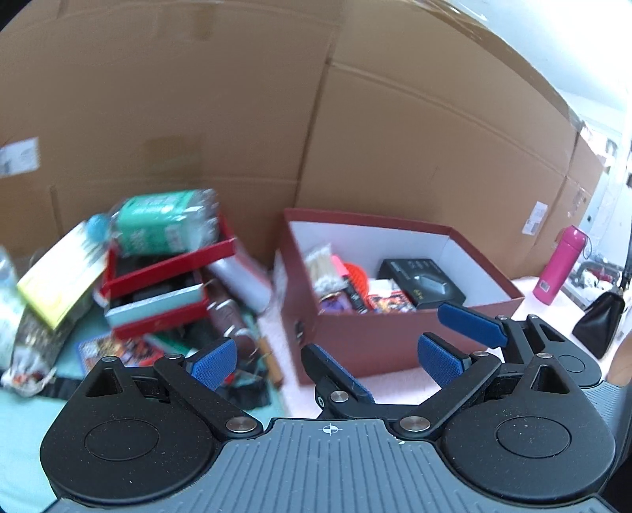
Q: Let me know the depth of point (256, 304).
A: Point (256, 304) sits 34.8 cm from the camera.
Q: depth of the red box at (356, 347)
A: The distance from the camera to the red box at (356, 347) comes out to 26.3 cm.
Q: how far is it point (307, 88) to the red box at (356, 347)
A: A straight line from point (307, 88) to the red box at (356, 347) would be 29.0 cm long.
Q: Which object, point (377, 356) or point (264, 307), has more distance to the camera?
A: Seen from the camera, of point (377, 356) and point (264, 307) the further one is point (264, 307).
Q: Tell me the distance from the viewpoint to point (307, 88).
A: In this image, the depth of point (307, 88) is roughly 30.0 cm.
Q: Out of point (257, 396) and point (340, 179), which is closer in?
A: Between point (257, 396) and point (340, 179), the one closer to the camera is point (257, 396).
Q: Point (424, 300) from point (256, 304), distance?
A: Taking depth into account, point (424, 300) and point (256, 304) are 21.5 cm apart.
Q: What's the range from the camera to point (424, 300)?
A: From the viewpoint of this photo, point (424, 300) is 37.4 cm away.
